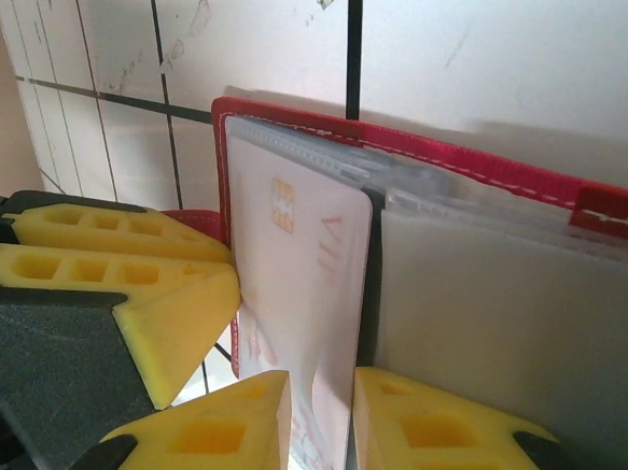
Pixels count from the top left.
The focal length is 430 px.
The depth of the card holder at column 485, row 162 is 7 centimeters.
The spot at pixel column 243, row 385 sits 8 centimeters from the camera.
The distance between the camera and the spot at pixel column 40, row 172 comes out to 54 centimeters.
